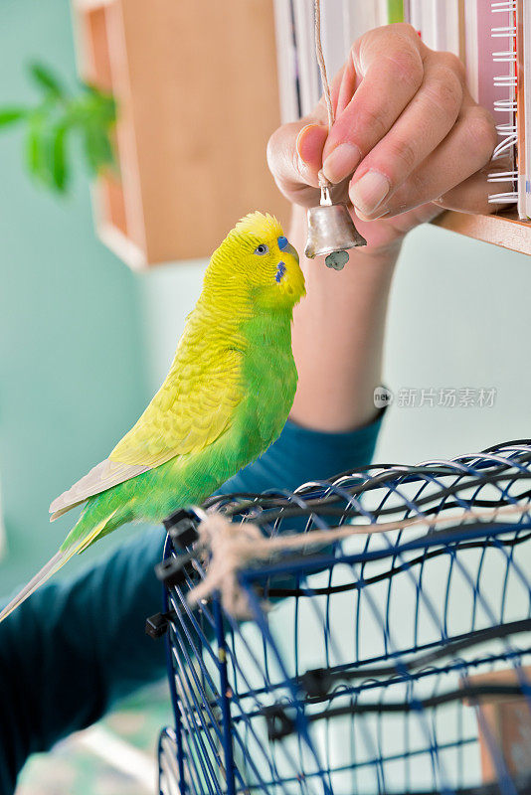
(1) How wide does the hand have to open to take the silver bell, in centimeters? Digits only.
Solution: 2.6
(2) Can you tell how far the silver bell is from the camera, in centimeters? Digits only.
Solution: 45.3
